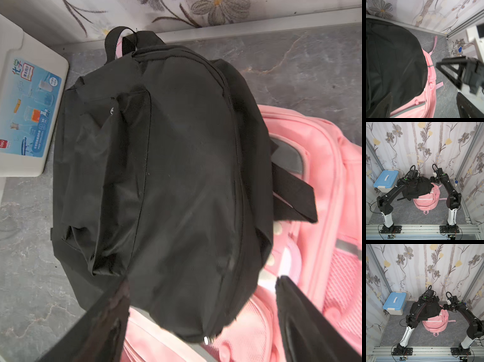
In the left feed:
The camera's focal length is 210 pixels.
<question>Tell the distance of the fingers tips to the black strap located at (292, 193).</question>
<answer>roughly 13.6 centimetres</answer>
